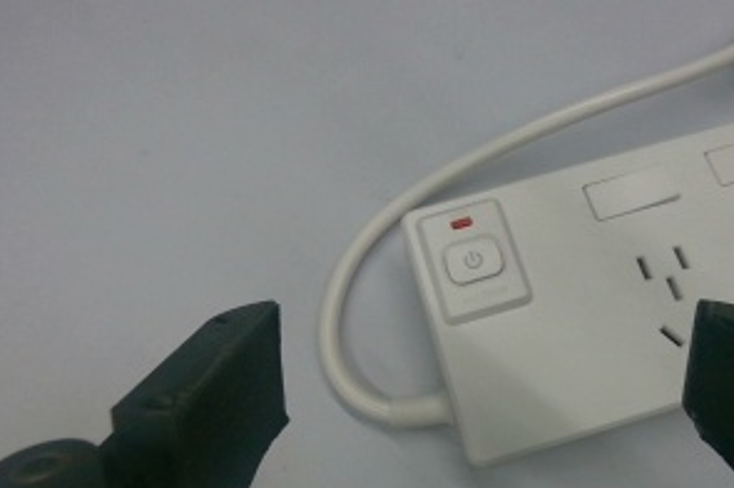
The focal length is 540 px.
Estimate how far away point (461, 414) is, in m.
0.16
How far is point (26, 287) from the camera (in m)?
0.21
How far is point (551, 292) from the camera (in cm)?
17.2
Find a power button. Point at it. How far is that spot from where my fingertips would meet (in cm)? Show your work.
Where the fingertips would meet: at (477, 329), depth ≈ 11.2 cm
Power button: at (473, 257), depth ≈ 17.5 cm
Ahead = object depth - fingertip depth = 17.5 - 11.2 = 6.3 cm
Right of the fingertips ≈ 0.4 cm
Down from the fingertips ≈ -2.0 cm
Straight-line distance = √(ahead² + right² + down²) = √(6.3² + 0.4² + (-2.0)²) = 6.6 cm
